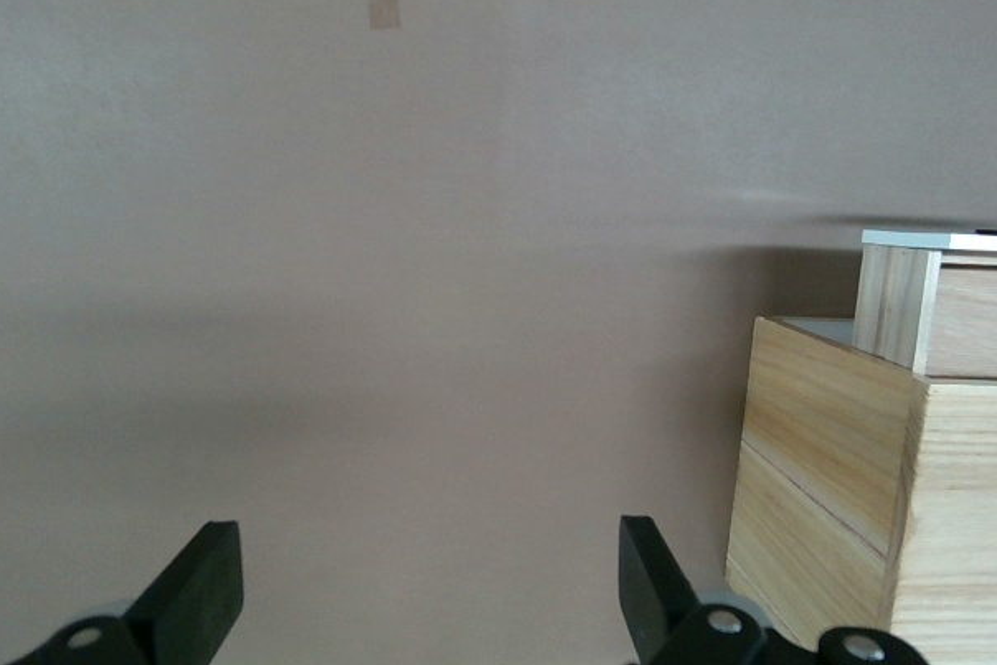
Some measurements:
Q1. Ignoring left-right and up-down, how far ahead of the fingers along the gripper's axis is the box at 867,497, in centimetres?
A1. The gripper's remaining advance to be level with the box at 867,497 is 23.8cm.

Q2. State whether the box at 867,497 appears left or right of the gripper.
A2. Relative to my fingers, the box at 867,497 is on my right.

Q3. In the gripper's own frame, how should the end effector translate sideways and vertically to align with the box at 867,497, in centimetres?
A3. Aligning the claw with the box at 867,497 in the gripper's frame takes 26.4cm right and 9.3cm down.

